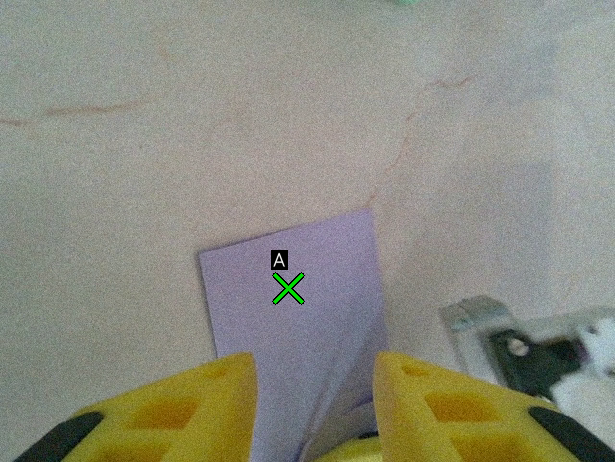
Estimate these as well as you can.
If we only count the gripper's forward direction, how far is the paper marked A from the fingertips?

Roughly 0.072 m.

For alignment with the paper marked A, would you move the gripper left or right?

Left.

